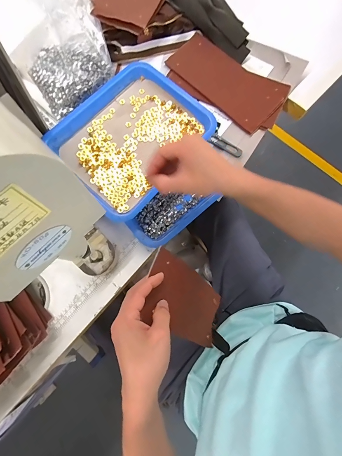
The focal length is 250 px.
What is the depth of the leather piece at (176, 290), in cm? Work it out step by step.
Edges: (148, 273), (220, 301)
True size ≈ 13.4 cm
Size in the image = √((220 - 148)² + (301 - 273)²) = 77 px
Distance = focal length × true size / size in the image = 250 × 13.4 / 77 = 43.5 cm
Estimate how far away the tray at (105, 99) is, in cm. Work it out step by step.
Edges: (43, 137), (215, 118)
True size ≈ 33.2 cm
Size in the image = √((215 - 43)² + (137 - 118)²) = 173 px
Distance = focal length × true size / size in the image = 250 × 33.2 / 173 = 48.0 cm
